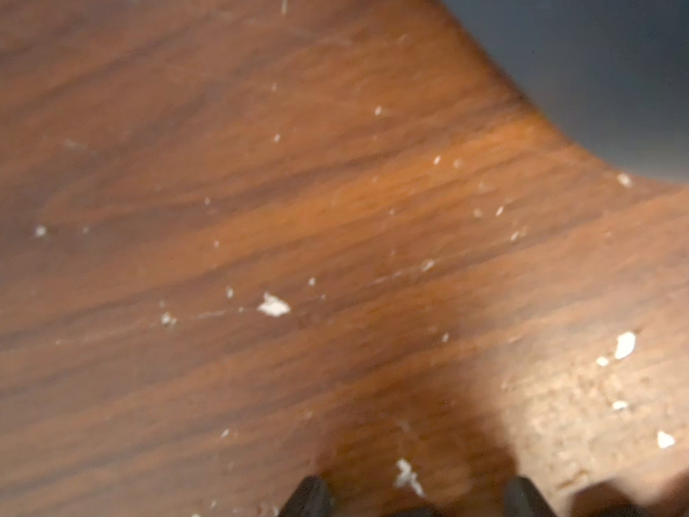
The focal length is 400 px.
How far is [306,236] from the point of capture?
8.9cm

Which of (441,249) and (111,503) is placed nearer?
(441,249)

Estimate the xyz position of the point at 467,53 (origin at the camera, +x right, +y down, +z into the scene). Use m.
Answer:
(0.026, -0.039, 0.079)

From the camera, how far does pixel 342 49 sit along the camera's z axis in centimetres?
8.3

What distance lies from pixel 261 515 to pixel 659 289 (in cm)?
10.4

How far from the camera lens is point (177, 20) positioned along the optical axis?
3.48 inches

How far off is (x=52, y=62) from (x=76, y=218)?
0.03 metres

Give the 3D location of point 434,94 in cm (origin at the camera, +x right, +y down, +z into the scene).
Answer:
(1.9, -3.2, 8.1)

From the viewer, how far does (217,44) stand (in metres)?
0.09

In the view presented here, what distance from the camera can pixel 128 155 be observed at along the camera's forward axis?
94 mm

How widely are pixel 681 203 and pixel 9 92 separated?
0.14 meters

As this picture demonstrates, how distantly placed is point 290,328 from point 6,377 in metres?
0.07

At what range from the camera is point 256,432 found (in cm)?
9.7

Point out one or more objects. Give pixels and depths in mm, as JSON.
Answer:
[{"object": "fleck-strewn desktop", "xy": [89, 182], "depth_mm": 96}]

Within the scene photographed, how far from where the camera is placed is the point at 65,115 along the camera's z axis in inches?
3.75

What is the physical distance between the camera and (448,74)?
8.0 cm
